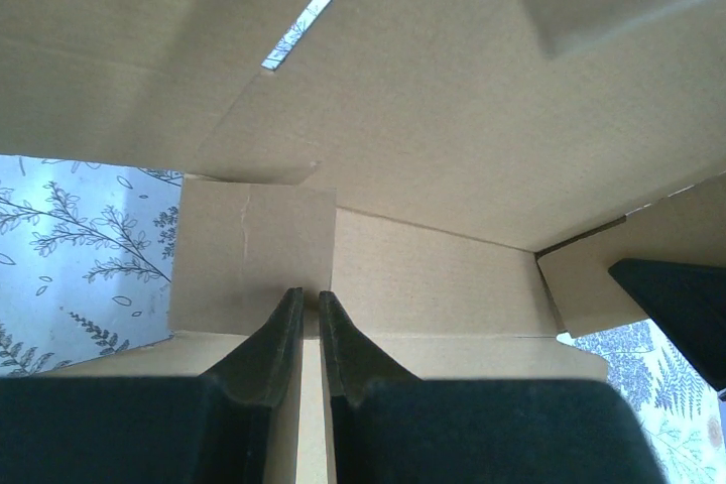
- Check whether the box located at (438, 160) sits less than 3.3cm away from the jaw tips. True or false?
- false
